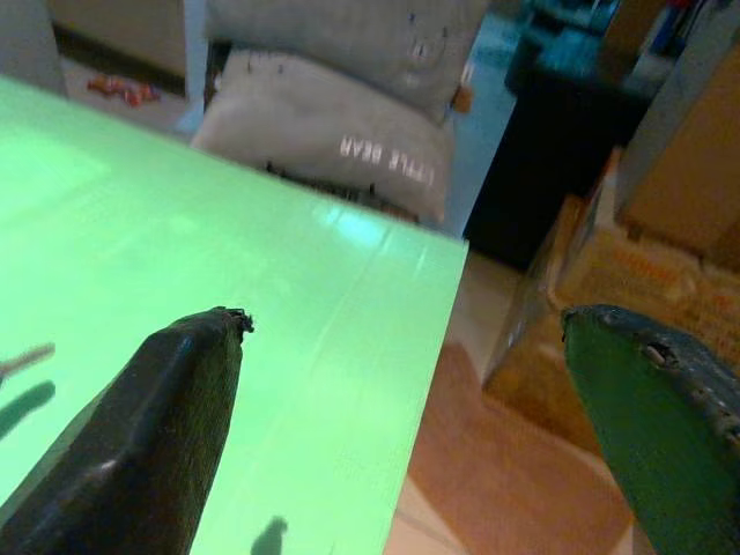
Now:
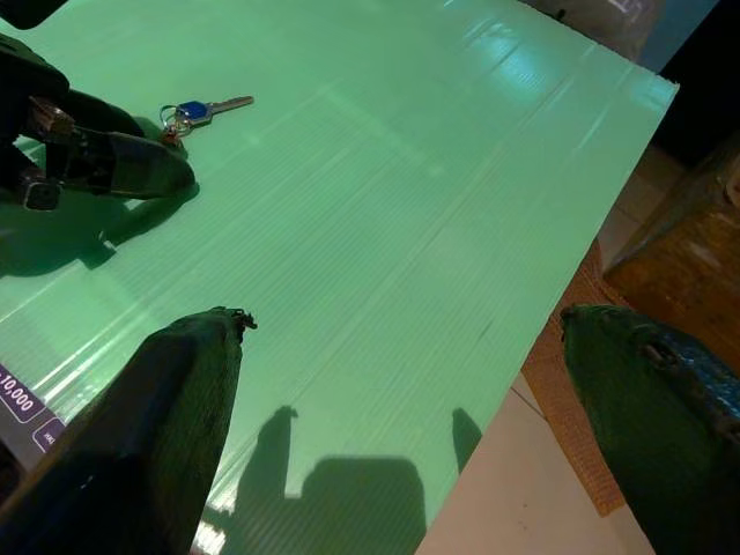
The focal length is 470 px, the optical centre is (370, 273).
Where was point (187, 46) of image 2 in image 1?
out of view
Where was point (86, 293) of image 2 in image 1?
out of view
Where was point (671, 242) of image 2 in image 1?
[524, 346]
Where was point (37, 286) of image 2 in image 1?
out of view
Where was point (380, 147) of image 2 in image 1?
hidden
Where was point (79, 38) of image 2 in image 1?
out of view
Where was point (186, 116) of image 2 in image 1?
out of view
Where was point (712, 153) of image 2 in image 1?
[533, 260]
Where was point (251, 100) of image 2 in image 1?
[53, 347]
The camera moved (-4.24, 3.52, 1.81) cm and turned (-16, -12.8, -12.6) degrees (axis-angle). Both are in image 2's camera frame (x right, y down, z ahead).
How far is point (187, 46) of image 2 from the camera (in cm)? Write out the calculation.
In image 1: out of view, so can't triangulate
Estimated depth ≈ 29.9 cm
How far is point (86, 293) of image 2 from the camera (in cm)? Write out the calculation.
In image 1: out of view, so can't triangulate
Estimated depth ≈ 20.2 cm
